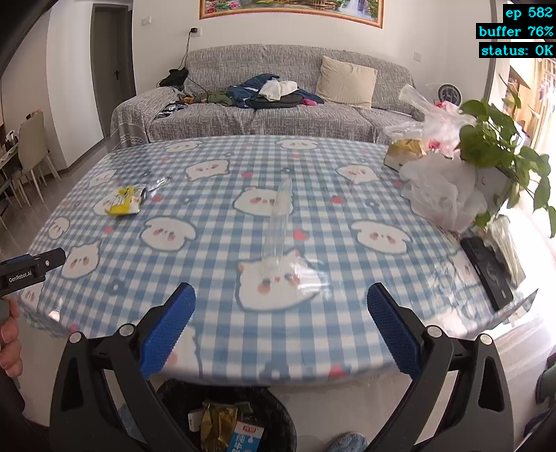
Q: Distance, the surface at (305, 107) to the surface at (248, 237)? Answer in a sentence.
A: I get 42.5 inches.
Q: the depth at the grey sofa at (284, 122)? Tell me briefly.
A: Estimated at 39.9 inches.
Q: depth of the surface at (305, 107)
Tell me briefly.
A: Roughly 43.5 inches.
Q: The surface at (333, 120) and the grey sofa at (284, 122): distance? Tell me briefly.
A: Approximately 10.3 inches.
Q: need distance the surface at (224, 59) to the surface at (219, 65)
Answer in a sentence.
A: That's roughly 2.4 inches.
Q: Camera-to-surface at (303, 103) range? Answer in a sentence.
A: The surface at (303, 103) sits about 46.0 inches away.
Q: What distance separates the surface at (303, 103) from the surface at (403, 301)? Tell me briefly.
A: About 49.9 inches.
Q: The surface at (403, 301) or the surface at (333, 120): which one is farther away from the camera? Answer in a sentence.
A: The more distant is the surface at (333, 120).
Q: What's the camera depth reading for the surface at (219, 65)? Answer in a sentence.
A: It's about 49.1 inches away.
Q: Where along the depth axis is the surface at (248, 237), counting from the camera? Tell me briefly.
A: 12.0 inches, roughly.
